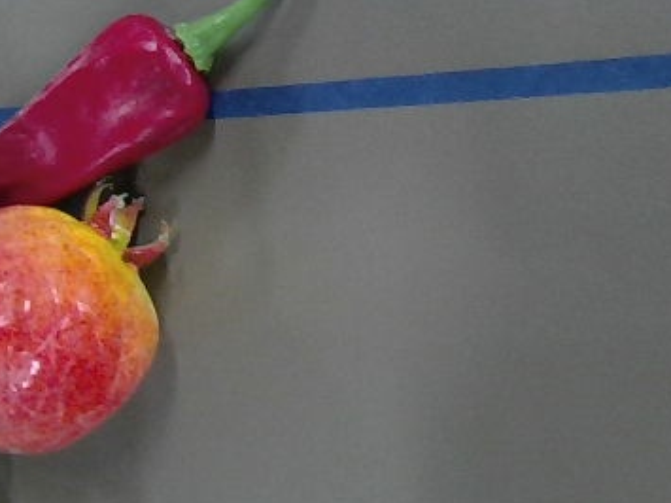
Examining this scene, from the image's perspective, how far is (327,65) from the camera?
28.9 centimetres

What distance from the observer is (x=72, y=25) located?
32.0 cm

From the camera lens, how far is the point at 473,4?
10.69 inches

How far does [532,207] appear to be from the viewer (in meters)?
0.272

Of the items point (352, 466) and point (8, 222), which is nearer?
point (8, 222)

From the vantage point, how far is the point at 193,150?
309mm

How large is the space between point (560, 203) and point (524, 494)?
9.5 centimetres

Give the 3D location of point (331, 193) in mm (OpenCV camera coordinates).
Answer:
(-1, -20, 294)

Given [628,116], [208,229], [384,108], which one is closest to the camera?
[628,116]

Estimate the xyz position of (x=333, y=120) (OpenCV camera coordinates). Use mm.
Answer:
(-1, -44, 291)

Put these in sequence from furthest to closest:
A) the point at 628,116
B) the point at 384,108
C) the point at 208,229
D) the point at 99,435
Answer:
1. the point at 99,435
2. the point at 208,229
3. the point at 384,108
4. the point at 628,116

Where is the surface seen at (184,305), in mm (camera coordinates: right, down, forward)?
(-54, 19, 317)

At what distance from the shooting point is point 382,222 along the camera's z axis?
289mm

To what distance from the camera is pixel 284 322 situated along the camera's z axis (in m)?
0.304

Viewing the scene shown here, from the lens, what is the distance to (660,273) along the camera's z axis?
0.262m

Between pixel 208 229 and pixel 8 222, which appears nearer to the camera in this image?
pixel 8 222

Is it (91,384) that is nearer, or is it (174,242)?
(91,384)

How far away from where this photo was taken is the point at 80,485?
0.339m

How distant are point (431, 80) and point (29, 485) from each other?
0.720 feet

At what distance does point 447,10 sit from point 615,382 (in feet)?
0.421

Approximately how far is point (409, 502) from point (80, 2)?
21.2 centimetres

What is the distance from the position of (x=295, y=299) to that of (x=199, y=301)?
0.121 feet

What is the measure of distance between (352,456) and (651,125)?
0.146 metres
